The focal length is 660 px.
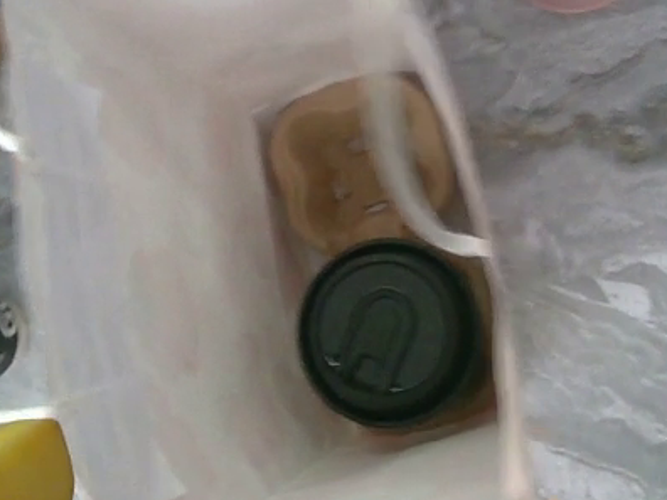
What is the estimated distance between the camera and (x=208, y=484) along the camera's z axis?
0.25m

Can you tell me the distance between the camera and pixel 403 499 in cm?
21.6

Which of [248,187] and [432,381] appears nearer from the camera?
[432,381]

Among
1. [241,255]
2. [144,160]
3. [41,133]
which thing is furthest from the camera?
[241,255]

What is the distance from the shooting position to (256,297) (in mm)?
362

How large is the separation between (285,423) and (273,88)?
7.43 inches

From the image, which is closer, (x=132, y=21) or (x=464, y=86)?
(x=132, y=21)

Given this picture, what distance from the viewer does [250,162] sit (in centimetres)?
39.9

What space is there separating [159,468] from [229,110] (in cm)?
21.8

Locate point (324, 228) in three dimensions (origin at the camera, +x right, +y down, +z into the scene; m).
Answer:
(-0.005, -0.014, 0.418)

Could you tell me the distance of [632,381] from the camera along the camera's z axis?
1.298ft

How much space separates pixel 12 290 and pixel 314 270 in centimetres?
24.1

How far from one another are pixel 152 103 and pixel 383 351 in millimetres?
152

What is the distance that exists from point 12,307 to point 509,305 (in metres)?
0.36

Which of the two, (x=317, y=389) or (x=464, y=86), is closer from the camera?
(x=317, y=389)

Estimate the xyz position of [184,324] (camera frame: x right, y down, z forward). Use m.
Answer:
(-0.062, 0.030, 0.280)

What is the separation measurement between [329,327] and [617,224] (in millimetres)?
207

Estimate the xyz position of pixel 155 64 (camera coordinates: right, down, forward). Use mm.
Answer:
(-81, -85, 301)

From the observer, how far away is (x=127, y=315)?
240mm

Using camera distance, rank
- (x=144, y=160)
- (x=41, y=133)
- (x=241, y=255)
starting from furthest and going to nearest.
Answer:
(x=241, y=255) → (x=144, y=160) → (x=41, y=133)

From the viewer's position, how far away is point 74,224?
0.22m

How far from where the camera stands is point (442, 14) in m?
0.44

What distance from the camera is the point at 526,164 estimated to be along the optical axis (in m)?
0.42
